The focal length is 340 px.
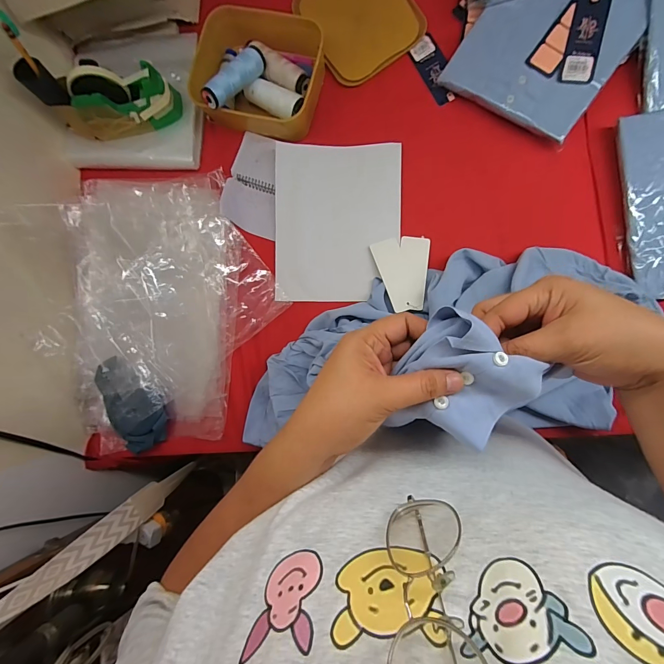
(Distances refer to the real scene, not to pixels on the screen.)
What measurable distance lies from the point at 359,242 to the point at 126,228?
0.42 meters

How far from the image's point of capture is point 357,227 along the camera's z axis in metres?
0.57

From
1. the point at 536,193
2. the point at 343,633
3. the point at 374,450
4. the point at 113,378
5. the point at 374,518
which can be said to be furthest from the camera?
the point at 113,378

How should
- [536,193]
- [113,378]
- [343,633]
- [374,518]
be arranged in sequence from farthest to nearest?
[113,378], [536,193], [374,518], [343,633]

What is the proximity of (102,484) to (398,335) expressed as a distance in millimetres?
660

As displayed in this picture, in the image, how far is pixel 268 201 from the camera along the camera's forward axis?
23.29 inches

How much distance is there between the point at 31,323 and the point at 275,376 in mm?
399

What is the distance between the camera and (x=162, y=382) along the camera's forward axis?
585mm

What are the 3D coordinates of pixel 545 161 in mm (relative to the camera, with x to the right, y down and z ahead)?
(323, -258, 521)

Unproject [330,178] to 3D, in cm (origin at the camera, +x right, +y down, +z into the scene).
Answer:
(-0.3, -25.3, 56.9)

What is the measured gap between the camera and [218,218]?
57.1 cm

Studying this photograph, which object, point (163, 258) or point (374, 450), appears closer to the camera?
point (374, 450)

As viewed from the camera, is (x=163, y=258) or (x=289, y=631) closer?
(x=289, y=631)

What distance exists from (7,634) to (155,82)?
74.0 cm

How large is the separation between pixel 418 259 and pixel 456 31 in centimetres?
37.5

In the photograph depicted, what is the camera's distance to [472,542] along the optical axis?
0.20 metres

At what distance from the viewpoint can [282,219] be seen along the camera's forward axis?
0.57 meters

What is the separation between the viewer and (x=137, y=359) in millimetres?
577

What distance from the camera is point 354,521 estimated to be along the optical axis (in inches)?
9.00

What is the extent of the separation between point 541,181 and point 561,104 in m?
0.10

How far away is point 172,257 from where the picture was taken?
58.4cm

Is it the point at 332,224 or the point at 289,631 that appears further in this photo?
the point at 332,224

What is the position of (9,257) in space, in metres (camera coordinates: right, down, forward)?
(-0.487, -0.112, 0.521)
